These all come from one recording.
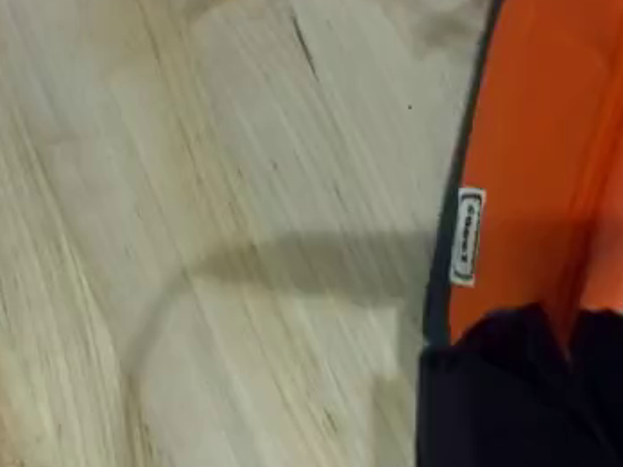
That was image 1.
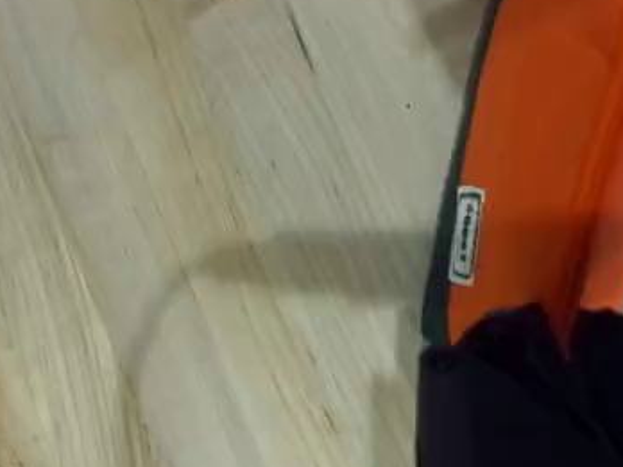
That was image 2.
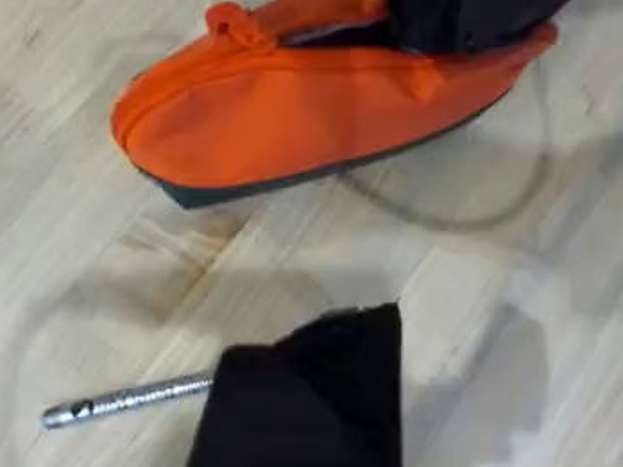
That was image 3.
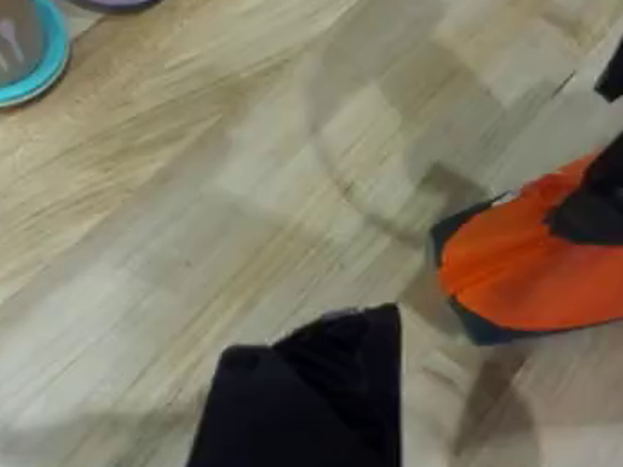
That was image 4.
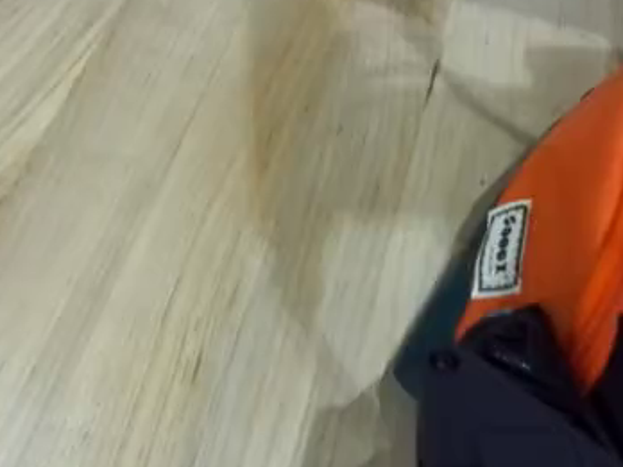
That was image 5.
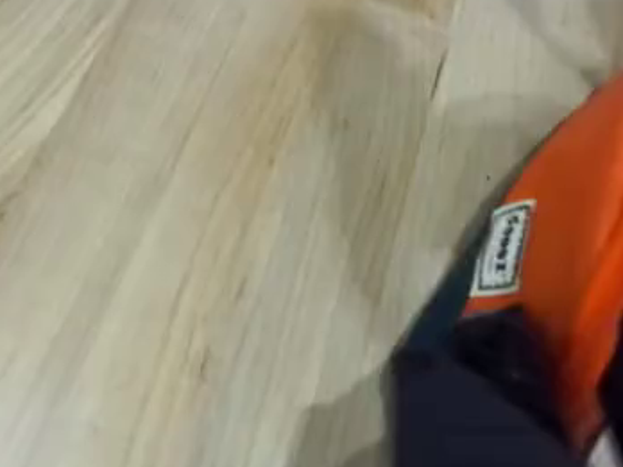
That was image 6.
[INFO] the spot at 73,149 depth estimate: 10 inches
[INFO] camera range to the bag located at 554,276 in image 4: 12 inches
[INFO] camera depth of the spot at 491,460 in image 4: 14 inches
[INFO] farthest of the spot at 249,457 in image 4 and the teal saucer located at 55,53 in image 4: the teal saucer located at 55,53 in image 4
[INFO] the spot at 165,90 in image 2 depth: 13 inches
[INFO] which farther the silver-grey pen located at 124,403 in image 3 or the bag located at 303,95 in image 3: the silver-grey pen
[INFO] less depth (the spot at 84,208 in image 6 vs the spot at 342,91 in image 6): the spot at 84,208 in image 6
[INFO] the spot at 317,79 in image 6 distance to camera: 12 inches
